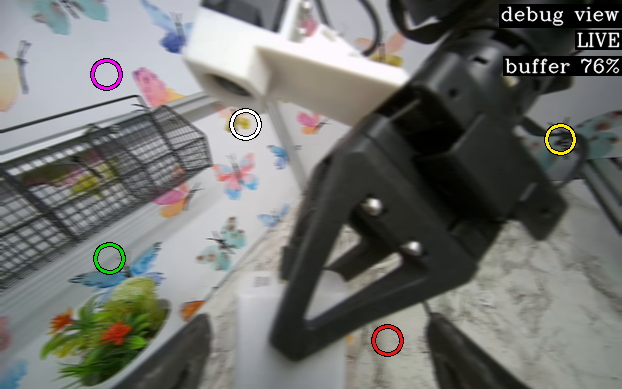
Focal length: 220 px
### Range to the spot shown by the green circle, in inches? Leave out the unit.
17

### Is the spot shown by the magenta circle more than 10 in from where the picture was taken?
Yes

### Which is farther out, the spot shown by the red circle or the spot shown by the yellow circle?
spot shown by the yellow circle

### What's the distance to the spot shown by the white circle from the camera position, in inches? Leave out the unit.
26

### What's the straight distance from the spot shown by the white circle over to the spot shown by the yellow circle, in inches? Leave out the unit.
30

